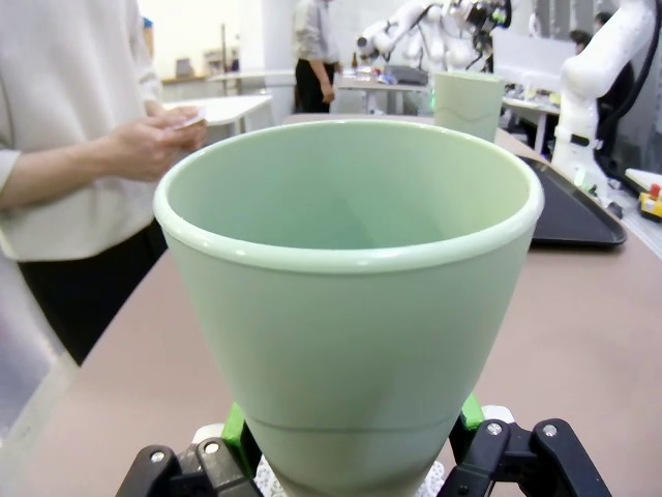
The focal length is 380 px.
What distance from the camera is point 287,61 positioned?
3.939 meters

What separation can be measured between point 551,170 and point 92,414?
2.351ft

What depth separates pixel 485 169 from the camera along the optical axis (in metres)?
0.091

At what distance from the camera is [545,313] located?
0.280 m

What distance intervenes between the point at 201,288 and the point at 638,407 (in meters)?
0.288

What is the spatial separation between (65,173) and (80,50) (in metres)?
0.176

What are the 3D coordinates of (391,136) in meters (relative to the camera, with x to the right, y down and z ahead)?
(0.018, -0.035, 0.108)

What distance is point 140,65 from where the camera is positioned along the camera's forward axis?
571mm

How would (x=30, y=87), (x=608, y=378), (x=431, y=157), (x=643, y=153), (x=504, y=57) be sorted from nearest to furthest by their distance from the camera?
(x=431, y=157)
(x=608, y=378)
(x=30, y=87)
(x=504, y=57)
(x=643, y=153)

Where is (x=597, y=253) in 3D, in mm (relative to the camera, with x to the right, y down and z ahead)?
(313, -2, 364)

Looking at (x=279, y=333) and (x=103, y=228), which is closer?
(x=279, y=333)

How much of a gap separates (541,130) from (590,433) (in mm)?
2554

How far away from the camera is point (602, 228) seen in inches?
16.26

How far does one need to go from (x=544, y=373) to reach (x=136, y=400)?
0.903 feet

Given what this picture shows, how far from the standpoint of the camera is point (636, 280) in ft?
1.034

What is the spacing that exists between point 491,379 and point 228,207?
0.678ft

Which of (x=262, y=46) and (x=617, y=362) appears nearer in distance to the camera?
(x=617, y=362)

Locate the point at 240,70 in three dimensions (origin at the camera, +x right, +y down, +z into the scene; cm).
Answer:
(-98.6, -201.9, 373.3)

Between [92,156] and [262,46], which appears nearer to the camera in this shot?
[92,156]

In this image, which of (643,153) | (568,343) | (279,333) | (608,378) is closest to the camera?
(279,333)

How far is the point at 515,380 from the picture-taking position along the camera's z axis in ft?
0.730

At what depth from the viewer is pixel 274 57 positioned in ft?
12.218

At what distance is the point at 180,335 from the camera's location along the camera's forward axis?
0.862 feet
